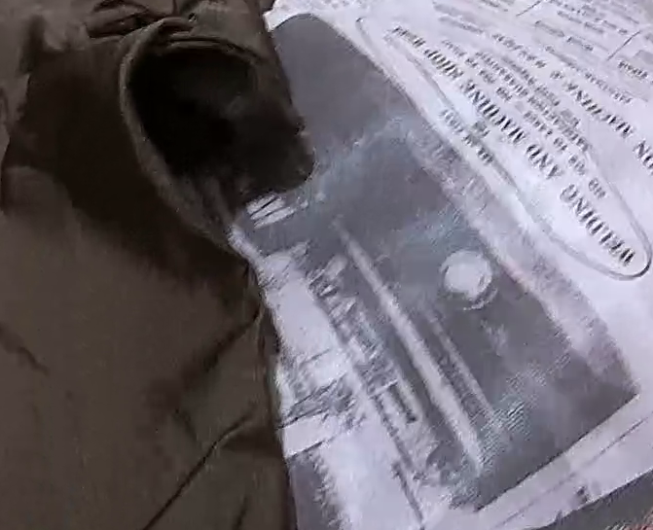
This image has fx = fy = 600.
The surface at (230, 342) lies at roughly 14.6 cm from the camera.
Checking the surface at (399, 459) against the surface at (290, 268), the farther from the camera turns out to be the surface at (290, 268).
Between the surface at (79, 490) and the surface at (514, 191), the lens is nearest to the surface at (79, 490).
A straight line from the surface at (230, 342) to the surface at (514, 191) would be 8.6 cm long.
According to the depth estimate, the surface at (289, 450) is 13.4 cm from the camera.
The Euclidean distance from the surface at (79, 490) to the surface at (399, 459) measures 7.2 cm.
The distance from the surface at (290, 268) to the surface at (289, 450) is 5.0 cm.
